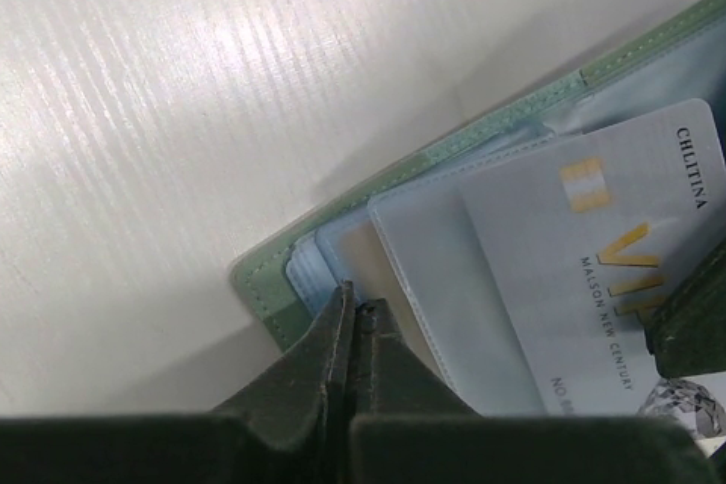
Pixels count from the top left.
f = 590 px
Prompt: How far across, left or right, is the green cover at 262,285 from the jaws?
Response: Maybe 2.6 cm to the left.

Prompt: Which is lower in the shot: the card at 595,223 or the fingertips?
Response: In the shot, the fingertips appear lower than the card at 595,223.

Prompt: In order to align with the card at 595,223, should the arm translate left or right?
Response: Easy: right.

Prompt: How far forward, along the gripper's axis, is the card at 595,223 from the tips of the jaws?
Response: 0.5 cm.

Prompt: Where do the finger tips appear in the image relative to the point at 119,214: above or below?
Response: The finger tips appear below the point at 119,214 in the image.

